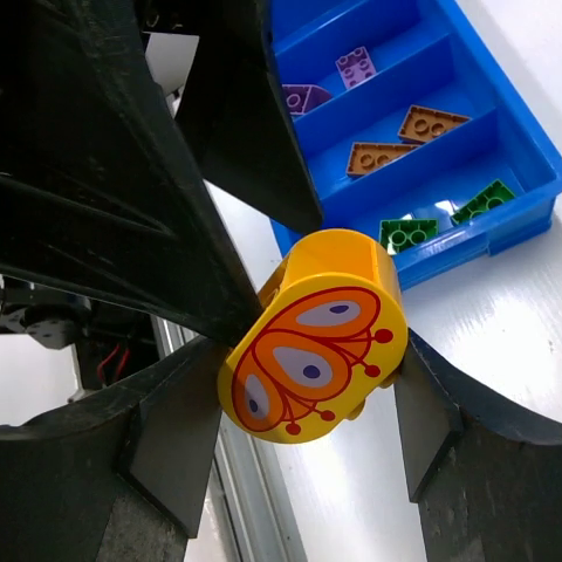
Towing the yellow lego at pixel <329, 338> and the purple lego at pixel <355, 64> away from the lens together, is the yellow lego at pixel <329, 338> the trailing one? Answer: yes
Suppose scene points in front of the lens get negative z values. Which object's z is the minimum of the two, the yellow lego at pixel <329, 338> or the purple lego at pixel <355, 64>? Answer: the purple lego
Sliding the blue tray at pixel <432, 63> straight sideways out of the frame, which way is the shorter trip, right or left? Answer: right
